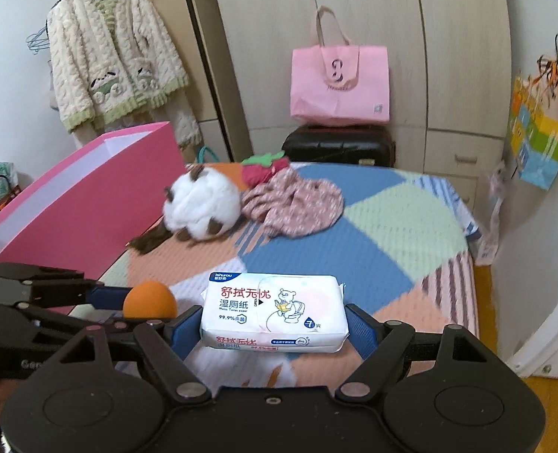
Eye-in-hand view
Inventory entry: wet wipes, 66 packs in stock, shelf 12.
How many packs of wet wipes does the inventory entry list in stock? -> The entry lists 66 packs of wet wipes in stock.
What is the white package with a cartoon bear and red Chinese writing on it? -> A pack of wipes.
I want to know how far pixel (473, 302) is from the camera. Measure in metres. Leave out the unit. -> 0.180
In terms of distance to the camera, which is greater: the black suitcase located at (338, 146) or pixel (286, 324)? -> black suitcase located at (338, 146)
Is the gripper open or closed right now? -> Open, around the white packet.
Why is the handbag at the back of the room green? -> It's pink, not green.
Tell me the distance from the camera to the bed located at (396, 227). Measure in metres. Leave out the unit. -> 0.261
